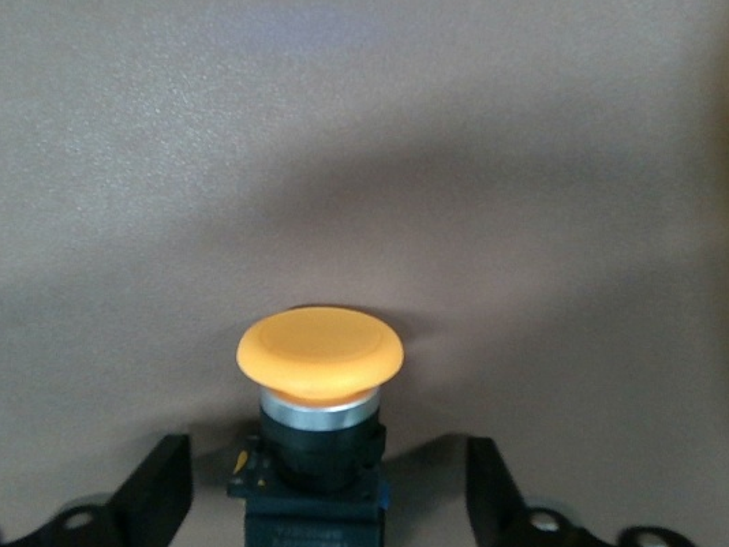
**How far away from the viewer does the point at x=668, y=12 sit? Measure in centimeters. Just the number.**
12.5

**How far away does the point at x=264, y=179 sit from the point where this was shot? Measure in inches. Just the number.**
5.4

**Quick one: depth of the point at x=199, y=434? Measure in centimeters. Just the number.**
15.4

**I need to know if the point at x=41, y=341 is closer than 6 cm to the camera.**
No

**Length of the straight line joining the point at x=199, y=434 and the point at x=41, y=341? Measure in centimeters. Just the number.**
5.1

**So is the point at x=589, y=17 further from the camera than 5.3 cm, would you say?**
Yes

